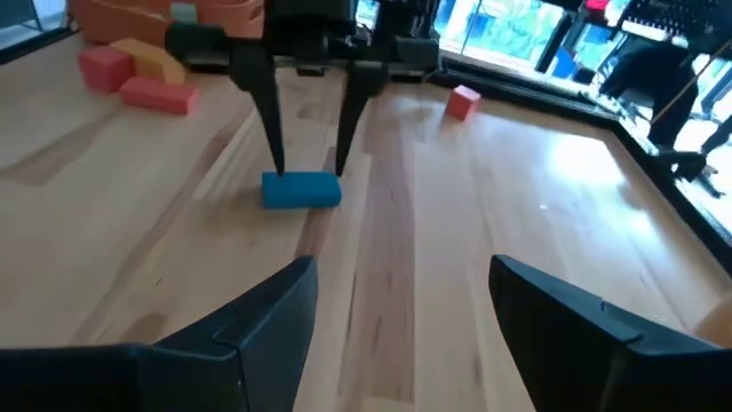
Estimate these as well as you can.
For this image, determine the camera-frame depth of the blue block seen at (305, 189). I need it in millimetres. The camera is 294 millimetres from the blue block seen at (305, 189).
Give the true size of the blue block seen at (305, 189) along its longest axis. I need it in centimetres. Best guess, 6.0 centimetres.
